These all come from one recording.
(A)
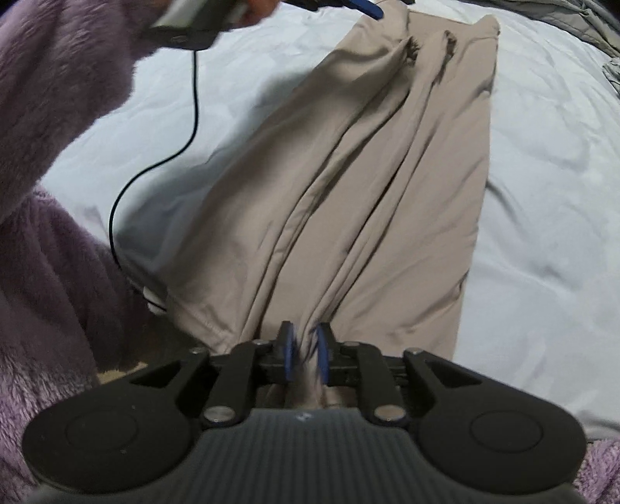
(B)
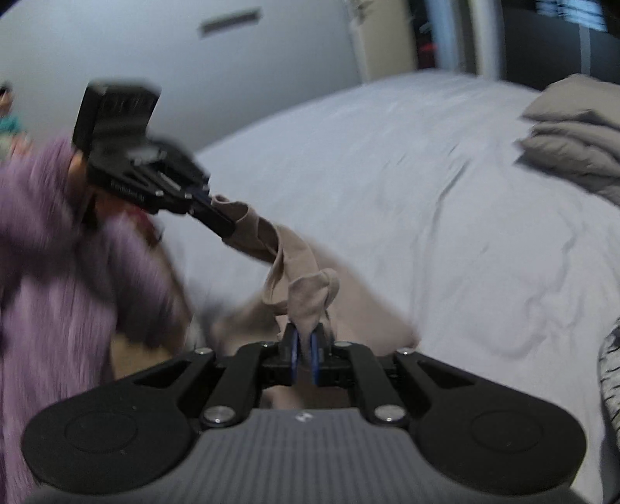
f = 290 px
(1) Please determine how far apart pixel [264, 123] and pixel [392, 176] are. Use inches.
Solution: 26.9 inches
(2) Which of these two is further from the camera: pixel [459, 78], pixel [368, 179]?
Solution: pixel [459, 78]
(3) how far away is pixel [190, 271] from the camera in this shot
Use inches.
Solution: 18.7 inches
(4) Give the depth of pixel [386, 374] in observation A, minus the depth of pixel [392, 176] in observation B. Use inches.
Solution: -18.1 inches
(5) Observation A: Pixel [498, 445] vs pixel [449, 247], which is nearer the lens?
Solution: pixel [498, 445]
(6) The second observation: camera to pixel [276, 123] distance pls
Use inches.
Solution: 38.1 inches
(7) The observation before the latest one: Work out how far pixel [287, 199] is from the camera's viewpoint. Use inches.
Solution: 8.0 inches
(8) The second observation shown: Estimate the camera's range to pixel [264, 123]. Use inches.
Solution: 39.9 inches
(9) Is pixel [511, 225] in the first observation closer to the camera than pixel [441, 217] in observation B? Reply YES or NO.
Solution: YES
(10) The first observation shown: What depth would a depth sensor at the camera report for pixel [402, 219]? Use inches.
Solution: 7.3 inches
